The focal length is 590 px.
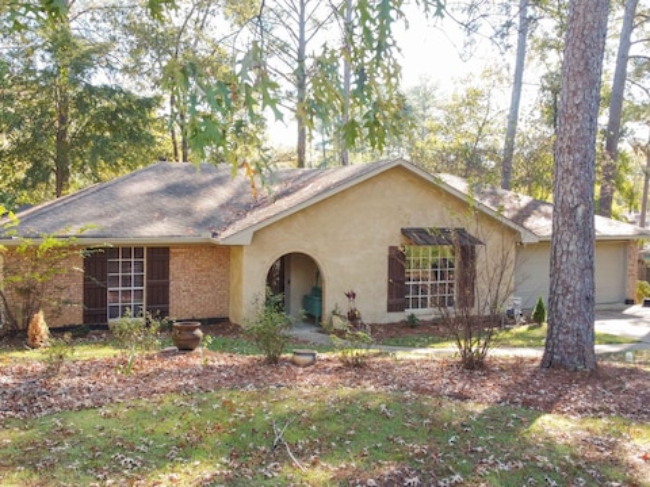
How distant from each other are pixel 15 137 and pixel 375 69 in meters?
22.5

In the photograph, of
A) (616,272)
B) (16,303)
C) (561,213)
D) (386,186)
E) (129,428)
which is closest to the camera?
(129,428)

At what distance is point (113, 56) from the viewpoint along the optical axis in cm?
2492

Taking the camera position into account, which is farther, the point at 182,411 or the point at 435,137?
the point at 435,137

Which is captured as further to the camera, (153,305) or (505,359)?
(153,305)

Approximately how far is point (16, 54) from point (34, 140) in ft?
12.2

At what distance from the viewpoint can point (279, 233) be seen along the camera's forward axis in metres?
14.7

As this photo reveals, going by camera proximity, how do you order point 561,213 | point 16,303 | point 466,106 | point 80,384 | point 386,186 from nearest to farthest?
point 80,384 < point 561,213 < point 16,303 < point 386,186 < point 466,106

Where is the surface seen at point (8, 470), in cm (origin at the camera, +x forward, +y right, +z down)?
(531, -294, 211)

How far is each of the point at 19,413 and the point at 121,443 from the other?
1.72 meters

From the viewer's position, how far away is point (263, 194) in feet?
59.2

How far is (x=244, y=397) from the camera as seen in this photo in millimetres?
7715

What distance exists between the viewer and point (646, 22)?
25363 millimetres

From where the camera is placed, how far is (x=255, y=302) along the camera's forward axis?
14.3 metres

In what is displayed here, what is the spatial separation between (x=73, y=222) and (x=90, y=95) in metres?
11.1

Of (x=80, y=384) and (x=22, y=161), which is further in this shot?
(x=22, y=161)

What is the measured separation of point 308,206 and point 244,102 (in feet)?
32.7

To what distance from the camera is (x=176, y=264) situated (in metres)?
15.0

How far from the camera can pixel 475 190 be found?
52.8 ft

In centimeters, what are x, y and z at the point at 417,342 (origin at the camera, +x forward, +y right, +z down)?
(1424, 222, 240)

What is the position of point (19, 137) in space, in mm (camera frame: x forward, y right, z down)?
(23355, -12464, -4340)

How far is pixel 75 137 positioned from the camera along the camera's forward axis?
77.4ft

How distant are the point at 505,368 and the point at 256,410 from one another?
16.9 feet
